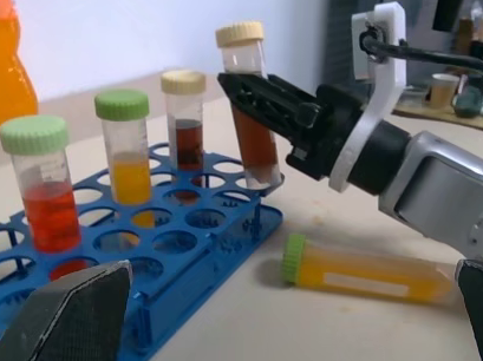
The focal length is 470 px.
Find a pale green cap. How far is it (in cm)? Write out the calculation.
Pixel: (297, 241)
Edges: (288, 281), (297, 234)
Apparent size = √((297 - 288)² + (281 - 234)²) = 48 px
Real size ≈ 3.3 cm
Depth = focal length × real size / apparent size = 470 × 3.3 / 48 = 32.3 cm
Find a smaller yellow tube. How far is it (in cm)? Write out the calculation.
Pixel: (315, 267)
Edges: (283, 256), (453, 292)
Apparent size = √((453 - 283)² + (292 - 256)²) = 174 px
Real size ≈ 11.5 cm
Depth = focal length × real size / apparent size = 470 × 11.5 / 174 = 31.1 cm
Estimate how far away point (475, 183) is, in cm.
27.9
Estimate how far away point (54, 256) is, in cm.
27.2
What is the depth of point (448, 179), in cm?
28.7
